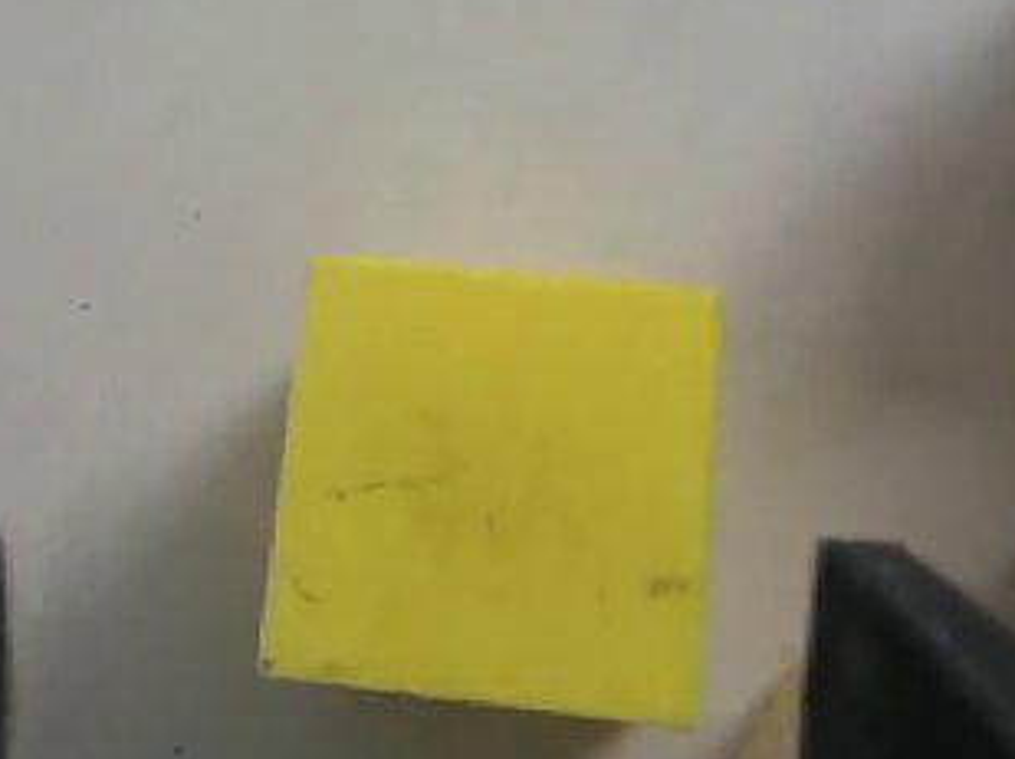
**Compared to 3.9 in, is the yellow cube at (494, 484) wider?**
No.

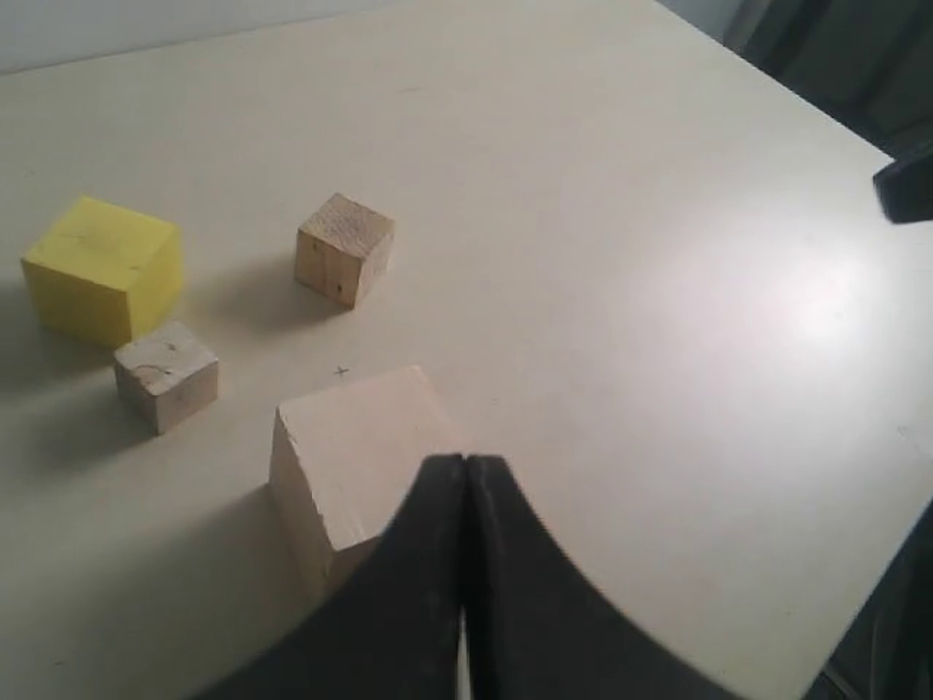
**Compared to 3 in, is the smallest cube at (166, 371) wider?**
No.

